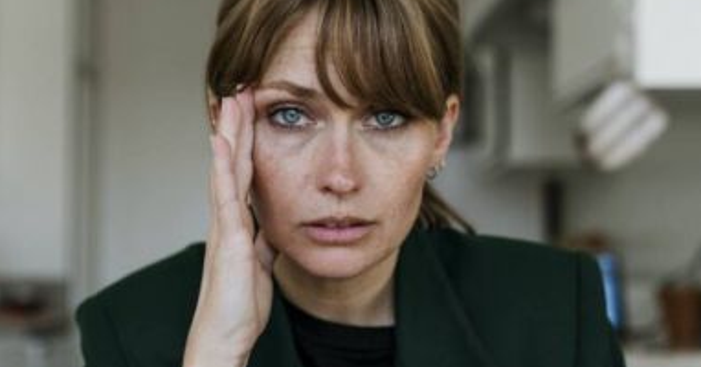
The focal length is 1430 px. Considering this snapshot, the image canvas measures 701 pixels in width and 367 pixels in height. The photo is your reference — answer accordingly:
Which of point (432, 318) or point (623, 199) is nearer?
point (432, 318)

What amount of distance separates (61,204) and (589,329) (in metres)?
4.28

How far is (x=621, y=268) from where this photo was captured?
14.4 ft

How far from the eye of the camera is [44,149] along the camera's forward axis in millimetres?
5388

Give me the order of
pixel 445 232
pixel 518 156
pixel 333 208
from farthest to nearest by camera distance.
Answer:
pixel 518 156 > pixel 445 232 > pixel 333 208

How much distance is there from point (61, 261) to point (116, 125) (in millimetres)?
941

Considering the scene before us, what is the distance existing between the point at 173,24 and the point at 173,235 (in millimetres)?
913

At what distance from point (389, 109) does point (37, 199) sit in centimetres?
437

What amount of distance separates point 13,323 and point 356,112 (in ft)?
11.5

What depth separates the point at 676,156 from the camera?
4.23m

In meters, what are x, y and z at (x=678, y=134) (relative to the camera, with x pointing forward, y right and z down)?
(4.14, 0.94, -0.14)

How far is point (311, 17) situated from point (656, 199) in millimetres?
3343

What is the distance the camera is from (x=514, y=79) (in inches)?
181

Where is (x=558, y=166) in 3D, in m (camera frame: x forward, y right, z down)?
(4.94, 0.71, -0.06)

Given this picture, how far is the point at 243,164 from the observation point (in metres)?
1.26

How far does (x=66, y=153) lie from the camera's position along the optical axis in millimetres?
5429

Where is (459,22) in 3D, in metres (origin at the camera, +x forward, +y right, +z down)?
(1.25, 0.09, -0.14)

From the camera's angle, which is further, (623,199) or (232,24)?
(623,199)

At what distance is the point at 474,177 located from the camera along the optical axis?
6.06 metres

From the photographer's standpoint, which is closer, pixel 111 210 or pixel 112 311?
pixel 112 311

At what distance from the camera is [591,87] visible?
3.31 m

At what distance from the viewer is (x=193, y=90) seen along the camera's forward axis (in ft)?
20.3

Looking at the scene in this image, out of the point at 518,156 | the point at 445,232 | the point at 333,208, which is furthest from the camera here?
the point at 518,156
